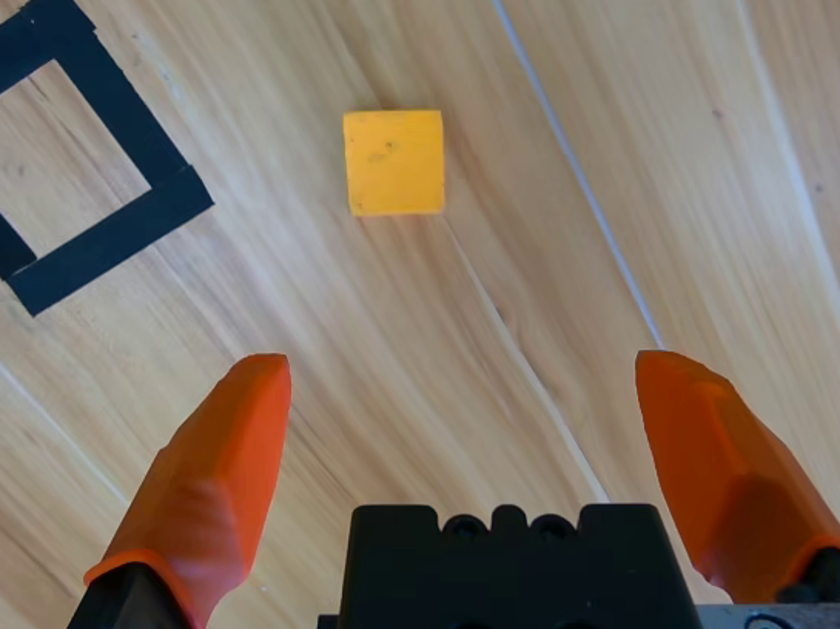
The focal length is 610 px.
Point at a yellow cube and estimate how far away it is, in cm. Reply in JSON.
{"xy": [395, 161], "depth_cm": 24.0}
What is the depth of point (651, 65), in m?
0.28
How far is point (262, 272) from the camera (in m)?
0.29
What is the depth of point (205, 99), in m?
0.26
